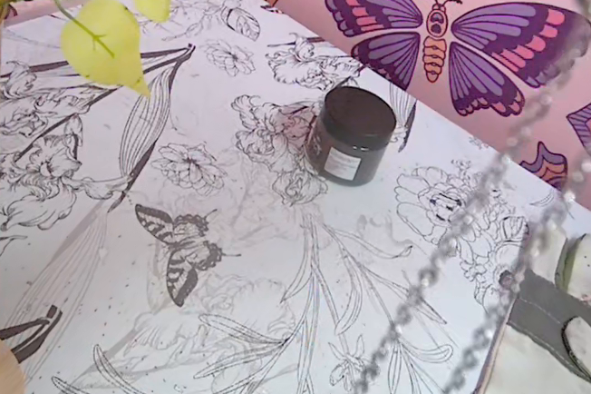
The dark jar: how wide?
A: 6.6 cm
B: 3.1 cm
A
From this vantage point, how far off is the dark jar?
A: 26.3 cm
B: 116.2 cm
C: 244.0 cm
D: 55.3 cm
D
